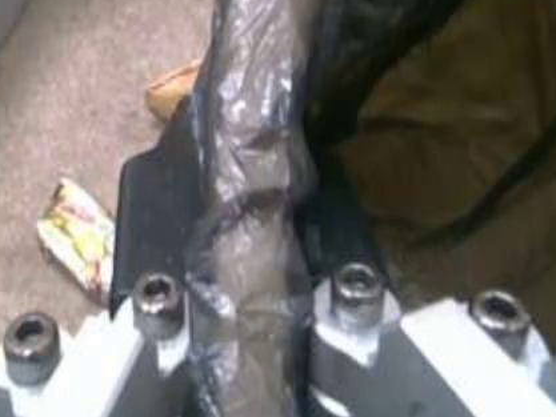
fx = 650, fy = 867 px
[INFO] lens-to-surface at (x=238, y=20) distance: 4.8 inches.
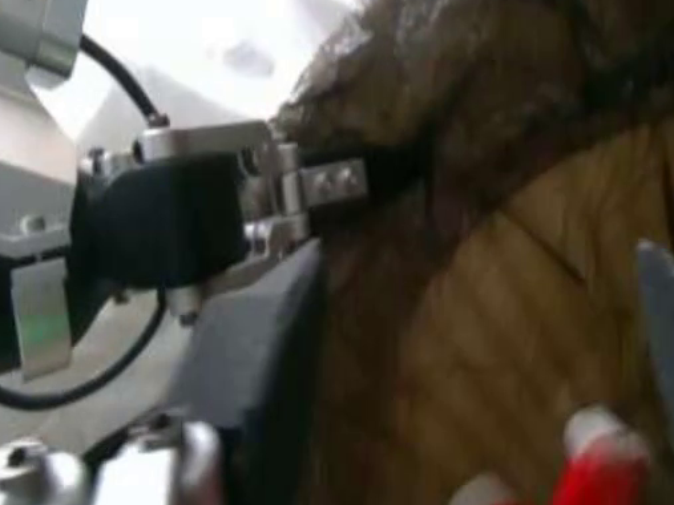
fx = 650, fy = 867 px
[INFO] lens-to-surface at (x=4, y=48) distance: 10.7 inches.
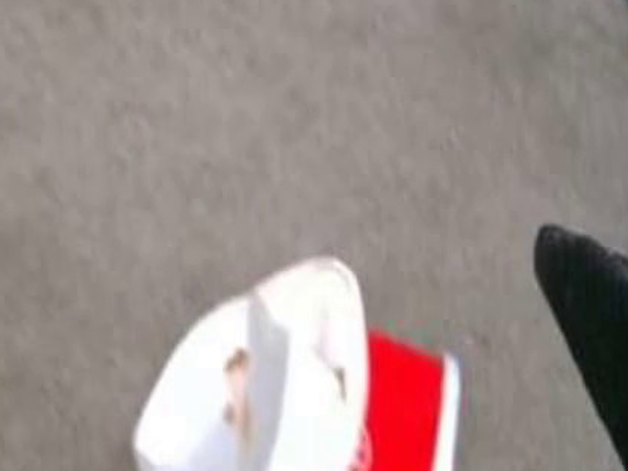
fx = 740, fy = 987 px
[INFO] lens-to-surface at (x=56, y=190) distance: 10.5 inches.
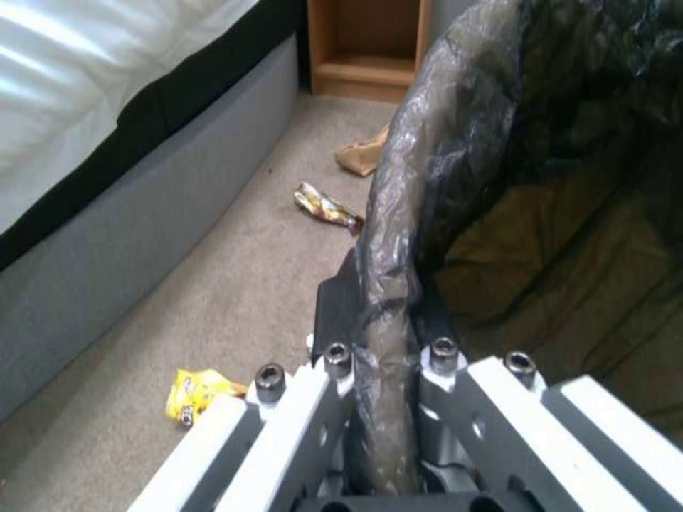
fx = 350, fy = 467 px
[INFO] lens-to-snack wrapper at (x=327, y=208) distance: 31.4 inches.
